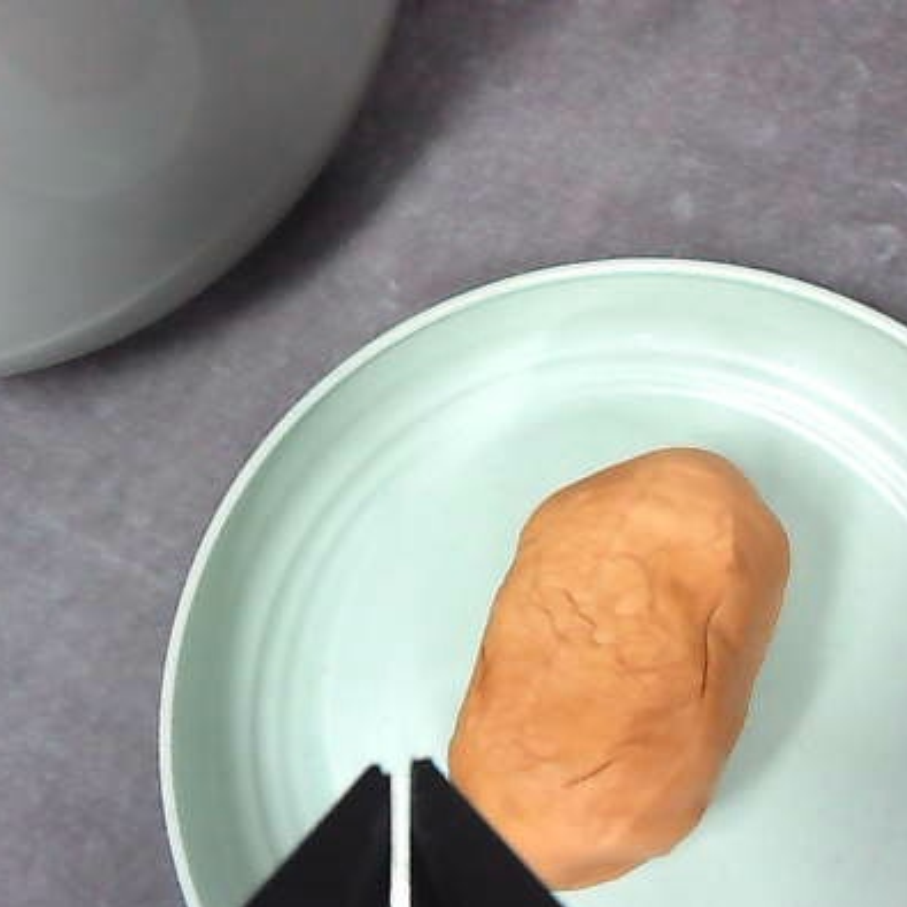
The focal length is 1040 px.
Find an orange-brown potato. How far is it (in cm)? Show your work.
Position in the image: (639, 598)
Opposite edges: (489, 624), (747, 707)
Size in pixels = sqrt((747 - 489)^2 + (707 - 624)^2) = 271 px
Physical size: about 5.0 cm
Depth = focal length * physical size / size in pixels = 1040 * 5.0 / 271 = 19.2 cm
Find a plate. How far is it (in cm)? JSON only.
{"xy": [885, 905], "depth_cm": 21.1}
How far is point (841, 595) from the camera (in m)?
0.23
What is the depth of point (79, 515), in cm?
29.4
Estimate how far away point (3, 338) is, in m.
0.26
